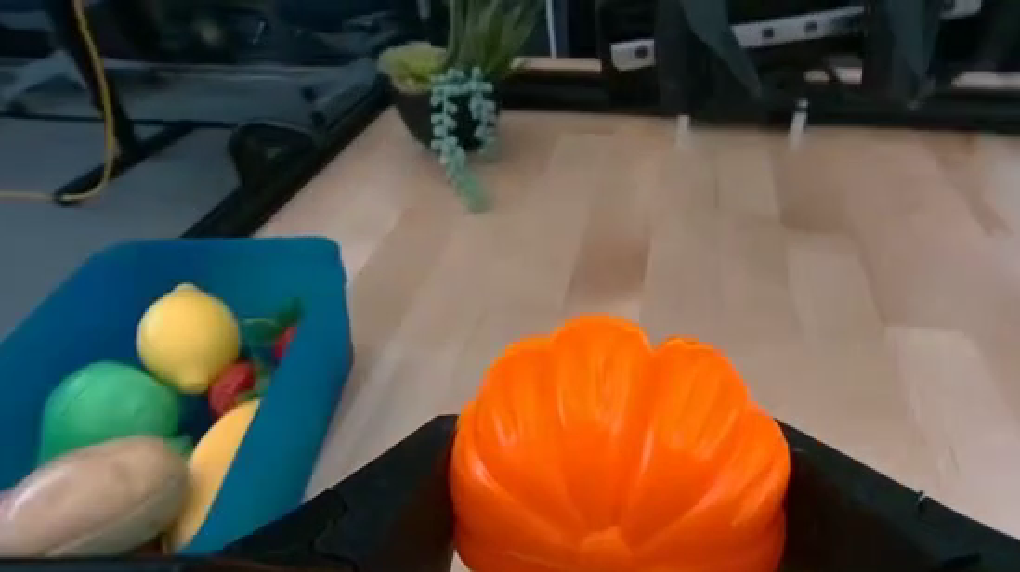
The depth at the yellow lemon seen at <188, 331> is 28 cm.
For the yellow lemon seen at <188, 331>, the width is 4 cm.
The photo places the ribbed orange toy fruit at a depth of 7 cm.
